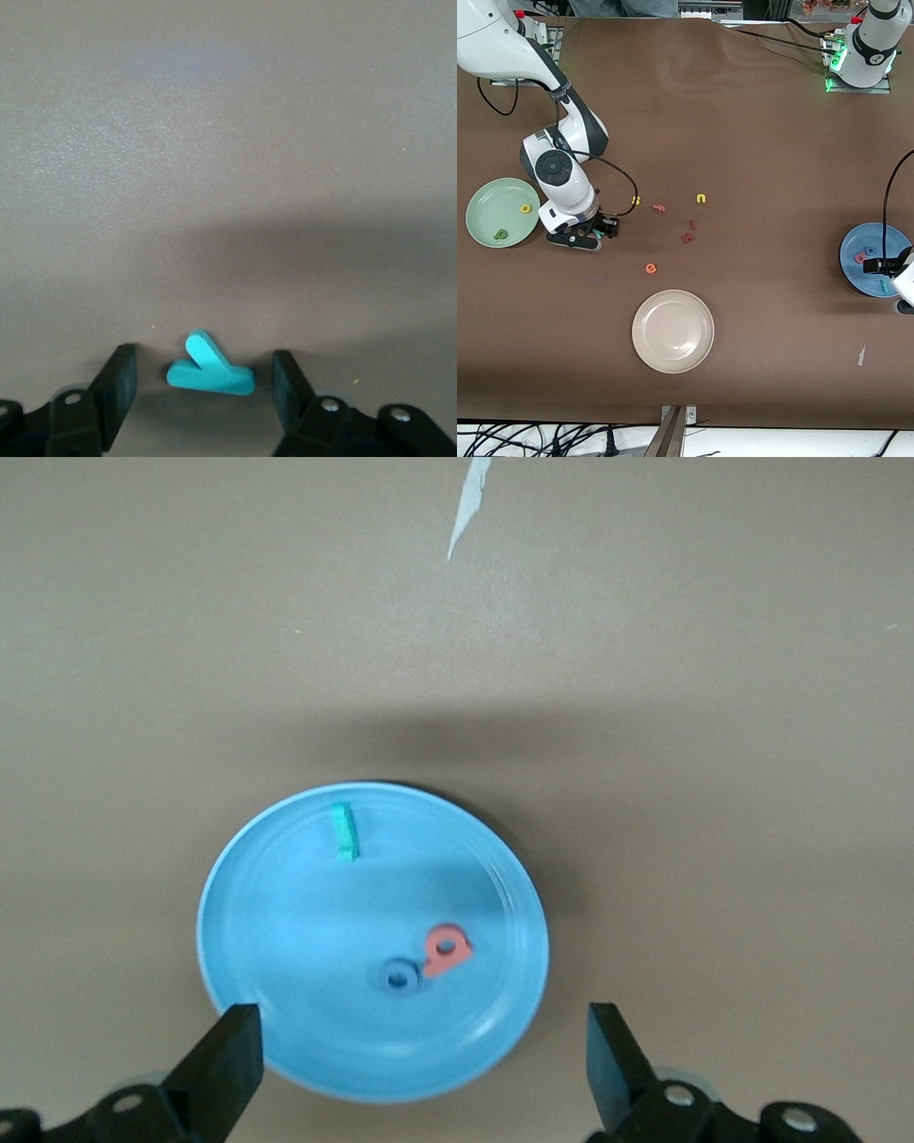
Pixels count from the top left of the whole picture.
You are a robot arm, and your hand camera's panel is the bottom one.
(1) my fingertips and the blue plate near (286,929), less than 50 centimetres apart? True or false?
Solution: True.
